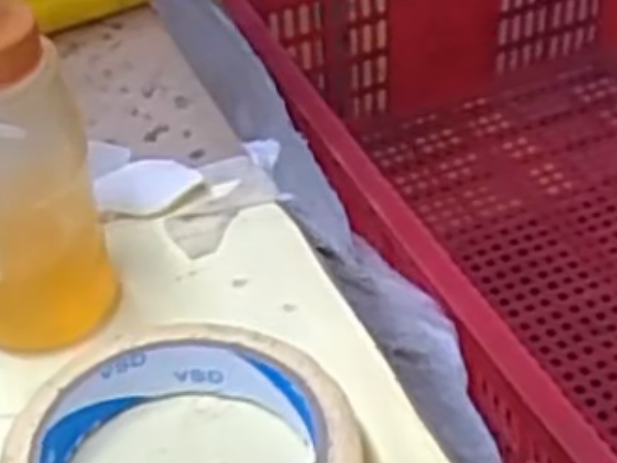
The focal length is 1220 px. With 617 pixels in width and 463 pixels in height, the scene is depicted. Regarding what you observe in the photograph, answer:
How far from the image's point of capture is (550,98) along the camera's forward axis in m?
1.15

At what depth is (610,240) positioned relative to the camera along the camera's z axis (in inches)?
38.89

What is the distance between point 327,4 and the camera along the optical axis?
3.378ft

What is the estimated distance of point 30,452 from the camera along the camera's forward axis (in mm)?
338

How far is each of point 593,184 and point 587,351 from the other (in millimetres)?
194

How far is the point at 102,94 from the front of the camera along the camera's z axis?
1.649 ft

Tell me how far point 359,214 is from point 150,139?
340mm

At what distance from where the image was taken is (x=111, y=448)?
362mm

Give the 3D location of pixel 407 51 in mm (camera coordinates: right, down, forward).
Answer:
(87, -160, 1098)

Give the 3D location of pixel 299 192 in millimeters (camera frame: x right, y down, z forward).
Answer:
(-6, -24, 733)

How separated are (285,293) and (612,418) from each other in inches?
19.65

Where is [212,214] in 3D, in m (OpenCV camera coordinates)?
(-0.034, -0.006, 0.436)

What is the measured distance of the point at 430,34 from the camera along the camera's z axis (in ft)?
3.61

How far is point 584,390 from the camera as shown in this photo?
873mm

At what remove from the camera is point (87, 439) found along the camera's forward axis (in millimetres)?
363

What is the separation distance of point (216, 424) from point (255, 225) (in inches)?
3.45
